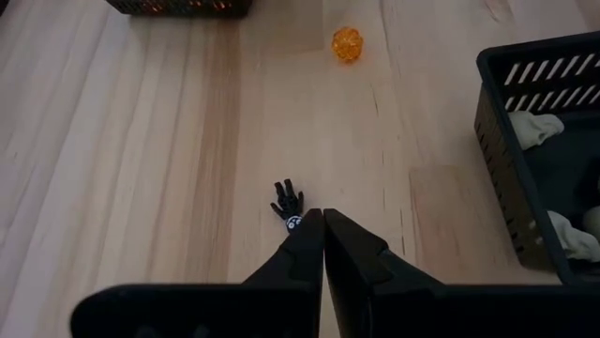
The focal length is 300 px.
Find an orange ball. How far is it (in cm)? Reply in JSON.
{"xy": [347, 44], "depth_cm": 21.8}
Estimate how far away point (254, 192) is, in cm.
19.4
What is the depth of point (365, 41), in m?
0.230
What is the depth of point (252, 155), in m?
0.206
